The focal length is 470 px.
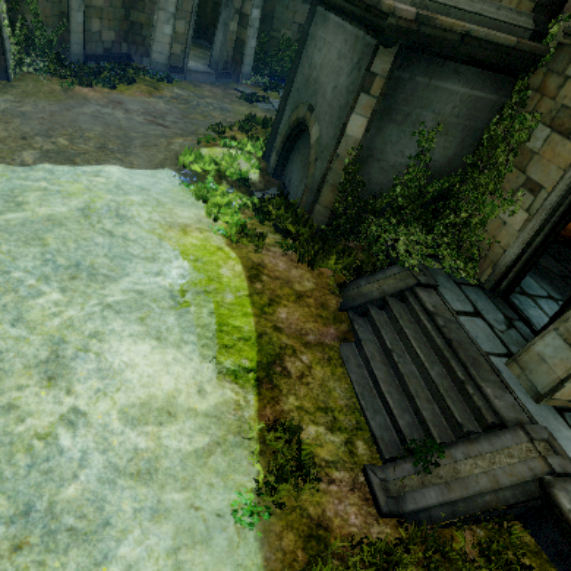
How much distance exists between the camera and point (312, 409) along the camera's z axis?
7.48 metres

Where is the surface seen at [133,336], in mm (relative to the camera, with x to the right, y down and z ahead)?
(-2361, 782, 6962)

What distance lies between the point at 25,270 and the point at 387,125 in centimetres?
745

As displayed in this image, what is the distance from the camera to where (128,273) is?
26.5ft

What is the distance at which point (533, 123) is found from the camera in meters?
9.28

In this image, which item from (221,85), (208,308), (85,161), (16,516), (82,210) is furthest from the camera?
(221,85)

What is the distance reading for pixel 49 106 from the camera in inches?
550

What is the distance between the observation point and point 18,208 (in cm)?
856

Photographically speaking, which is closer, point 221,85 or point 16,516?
point 16,516

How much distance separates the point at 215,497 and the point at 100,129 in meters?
11.8

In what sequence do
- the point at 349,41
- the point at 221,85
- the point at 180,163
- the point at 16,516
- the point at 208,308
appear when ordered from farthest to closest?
the point at 221,85, the point at 180,163, the point at 349,41, the point at 208,308, the point at 16,516

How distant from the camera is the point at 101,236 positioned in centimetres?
867

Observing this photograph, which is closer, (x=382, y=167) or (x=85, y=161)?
(x=382, y=167)

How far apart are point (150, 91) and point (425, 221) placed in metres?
12.3

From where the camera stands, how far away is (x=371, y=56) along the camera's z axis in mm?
9210

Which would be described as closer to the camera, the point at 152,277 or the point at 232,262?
the point at 152,277

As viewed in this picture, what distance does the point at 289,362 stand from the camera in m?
7.95

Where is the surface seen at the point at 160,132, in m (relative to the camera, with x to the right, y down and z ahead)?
(-4.09, -4.93, 14.70)

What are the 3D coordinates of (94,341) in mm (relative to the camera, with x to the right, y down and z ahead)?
(-2849, 838, 6596)

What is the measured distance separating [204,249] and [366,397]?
4.21 m

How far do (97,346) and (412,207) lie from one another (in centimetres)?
770

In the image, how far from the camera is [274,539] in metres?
5.65

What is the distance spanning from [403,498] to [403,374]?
6.82 feet
